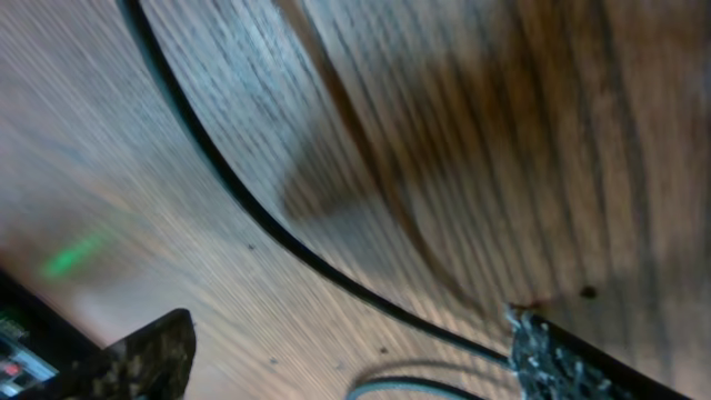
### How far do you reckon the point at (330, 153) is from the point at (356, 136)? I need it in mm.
Around 9mm

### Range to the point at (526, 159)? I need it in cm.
Around 7cm

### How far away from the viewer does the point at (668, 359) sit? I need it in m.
Around 0.08m

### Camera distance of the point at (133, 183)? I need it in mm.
Around 124mm

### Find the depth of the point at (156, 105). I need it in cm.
Around 10cm

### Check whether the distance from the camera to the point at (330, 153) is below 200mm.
Yes

